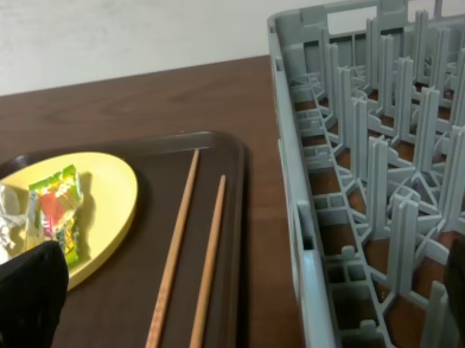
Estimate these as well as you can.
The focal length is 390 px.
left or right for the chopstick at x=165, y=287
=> Left
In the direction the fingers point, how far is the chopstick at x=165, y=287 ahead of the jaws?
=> 13.4cm
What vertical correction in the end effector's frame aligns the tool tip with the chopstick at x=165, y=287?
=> Down 14.6cm
